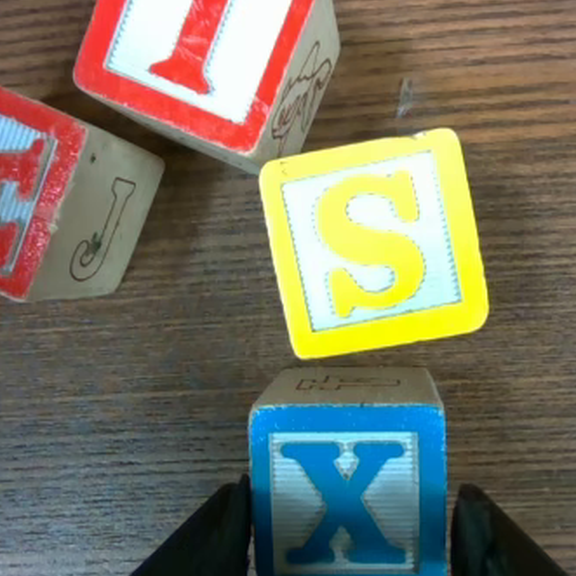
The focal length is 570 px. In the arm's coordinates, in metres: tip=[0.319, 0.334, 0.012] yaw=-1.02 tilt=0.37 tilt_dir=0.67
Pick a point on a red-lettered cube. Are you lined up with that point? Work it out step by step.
Red-lettered cube: pixel (207, 63)
Where the gripper would land: (350, 512)
Error right in the image ≈ -0.020 m
Error up in the image ≈ 0.071 m
Image right, in the arm's axes = (cos(yaw), sin(yaw)) = (cos(-1.02), sin(-1.02)) = (0.523, -0.852)
Image up, in the arm's axes = (-sin(yaw), cos(yaw)) = (0.852, 0.523)
Move = error right × image right + error up × image up = -0.020 × (0.523, -0.852) + 0.071 × (0.852, 0.523) = (0.050, 0.054) m
New position = tip + move = (0.319, 0.334) + (0.050, 0.054) = (0.369, 0.388) m
Length of the move = √(0.050² + 0.054²) = 0.074 m
Lined up (within 0.02 m)? 0.074 ≥ 0.02, so no
